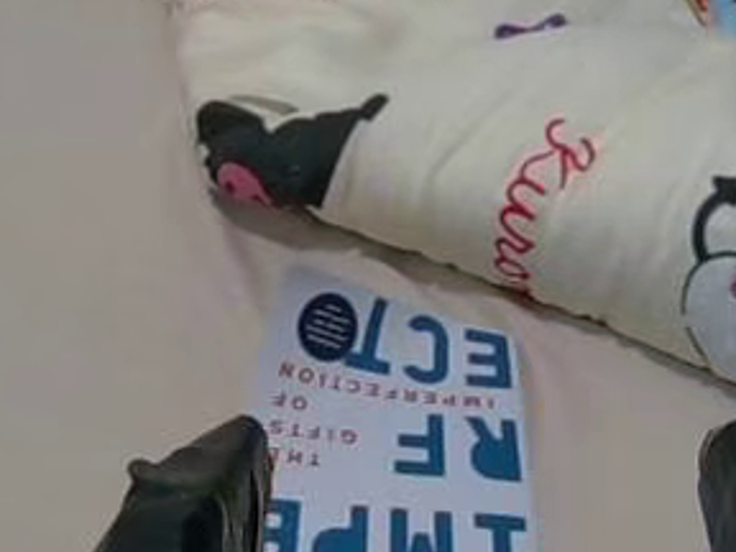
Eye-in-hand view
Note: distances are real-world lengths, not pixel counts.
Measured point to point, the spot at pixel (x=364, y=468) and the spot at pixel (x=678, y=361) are 183 mm apart.
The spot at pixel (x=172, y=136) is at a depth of 779 mm.
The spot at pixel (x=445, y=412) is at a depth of 530 mm.
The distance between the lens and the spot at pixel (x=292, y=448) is 502 mm.
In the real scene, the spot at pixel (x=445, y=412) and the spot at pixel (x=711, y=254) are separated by 153 mm, point to point.
